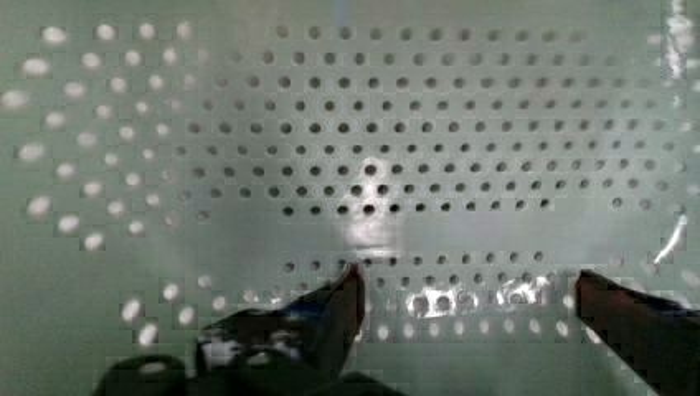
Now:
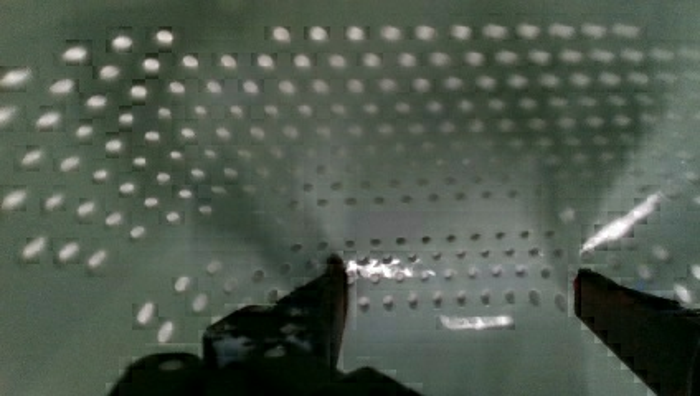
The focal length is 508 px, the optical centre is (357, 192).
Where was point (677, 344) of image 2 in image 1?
on the gripper
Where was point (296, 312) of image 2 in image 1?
on the gripper
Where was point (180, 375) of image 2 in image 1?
on the gripper
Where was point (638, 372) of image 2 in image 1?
on the gripper
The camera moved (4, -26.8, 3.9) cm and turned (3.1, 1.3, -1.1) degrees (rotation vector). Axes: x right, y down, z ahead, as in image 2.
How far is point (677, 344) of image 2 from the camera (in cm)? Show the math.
In image 1: it moves with the camera, so can't triangulate
Estimated depth ≈ 12.0 cm
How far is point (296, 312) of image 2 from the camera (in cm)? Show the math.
In image 1: it moves with the camera, so can't triangulate
Estimated depth ≈ 12.4 cm
